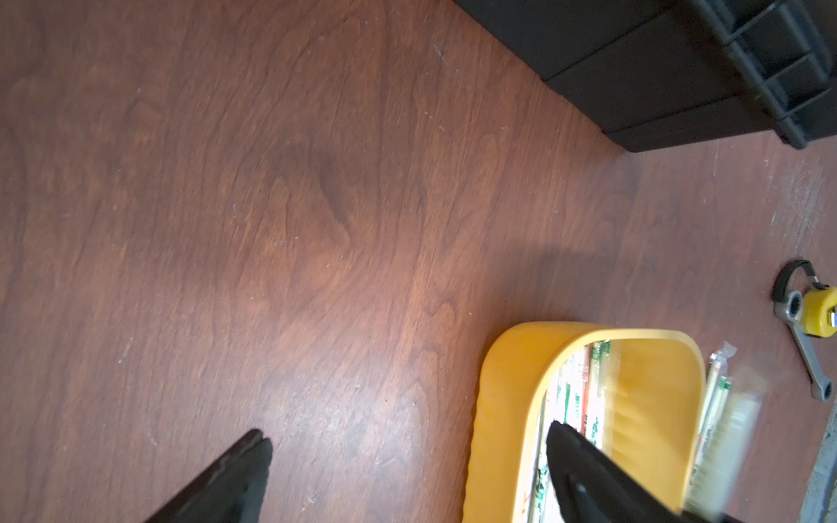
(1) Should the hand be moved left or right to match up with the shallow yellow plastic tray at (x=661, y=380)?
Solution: right
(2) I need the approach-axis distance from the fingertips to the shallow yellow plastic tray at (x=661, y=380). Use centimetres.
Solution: 10.5
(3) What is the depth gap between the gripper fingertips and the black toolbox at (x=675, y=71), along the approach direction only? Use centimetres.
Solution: 12.3
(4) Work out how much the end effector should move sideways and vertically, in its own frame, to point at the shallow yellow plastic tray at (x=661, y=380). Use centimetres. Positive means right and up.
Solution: (19.6, -9.2)
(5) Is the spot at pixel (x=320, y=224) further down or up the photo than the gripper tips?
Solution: up
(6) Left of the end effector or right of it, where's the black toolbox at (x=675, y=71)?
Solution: right
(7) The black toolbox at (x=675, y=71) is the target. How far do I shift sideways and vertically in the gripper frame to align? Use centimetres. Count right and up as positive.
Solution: (14.2, 10.4)
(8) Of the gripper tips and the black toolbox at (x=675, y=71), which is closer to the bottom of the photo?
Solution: the gripper tips
